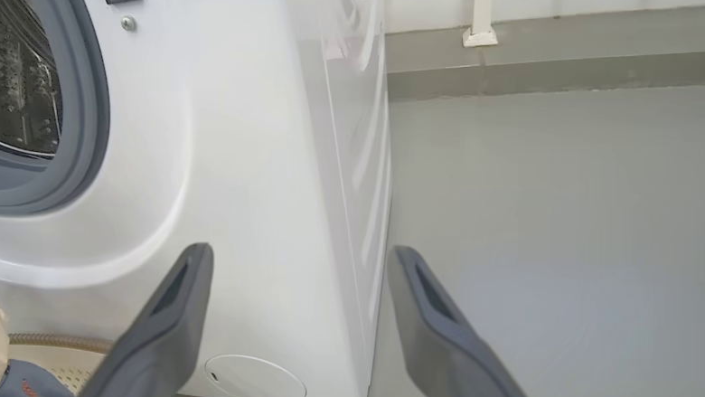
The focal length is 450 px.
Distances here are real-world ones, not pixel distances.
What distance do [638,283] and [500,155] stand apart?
11.54 inches

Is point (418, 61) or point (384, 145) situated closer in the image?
point (384, 145)

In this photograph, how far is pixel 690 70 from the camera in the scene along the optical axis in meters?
0.86

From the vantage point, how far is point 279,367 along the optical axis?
1.368 feet

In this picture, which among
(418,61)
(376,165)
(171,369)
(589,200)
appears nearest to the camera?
(171,369)

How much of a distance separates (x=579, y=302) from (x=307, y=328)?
1.174 ft

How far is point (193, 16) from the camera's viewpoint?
0.20m

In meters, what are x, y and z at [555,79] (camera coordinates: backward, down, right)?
(-0.902, -0.231, 0.388)

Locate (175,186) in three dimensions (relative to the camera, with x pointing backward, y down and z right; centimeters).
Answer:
(-29.0, -0.8, -12.0)

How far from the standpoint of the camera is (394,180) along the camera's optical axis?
0.78 meters

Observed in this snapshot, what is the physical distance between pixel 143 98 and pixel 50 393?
26.4 cm

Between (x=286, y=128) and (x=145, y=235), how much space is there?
0.17 metres

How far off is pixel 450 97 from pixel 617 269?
0.48m

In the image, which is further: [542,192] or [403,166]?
[403,166]

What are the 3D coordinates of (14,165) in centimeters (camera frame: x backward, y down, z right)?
(-37.3, -3.0, -31.6)

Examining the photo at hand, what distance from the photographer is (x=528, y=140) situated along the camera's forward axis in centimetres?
81.4

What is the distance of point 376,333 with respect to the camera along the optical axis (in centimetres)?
53.7

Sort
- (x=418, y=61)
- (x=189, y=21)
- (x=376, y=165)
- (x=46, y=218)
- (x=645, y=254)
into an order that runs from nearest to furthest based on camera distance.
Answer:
1. (x=189, y=21)
2. (x=46, y=218)
3. (x=376, y=165)
4. (x=645, y=254)
5. (x=418, y=61)

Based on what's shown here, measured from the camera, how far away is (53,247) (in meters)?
0.37

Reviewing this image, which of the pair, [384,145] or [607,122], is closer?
[384,145]

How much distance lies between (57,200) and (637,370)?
57.8cm

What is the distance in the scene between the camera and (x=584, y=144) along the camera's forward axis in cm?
78.4

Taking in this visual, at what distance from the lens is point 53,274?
38.5 cm
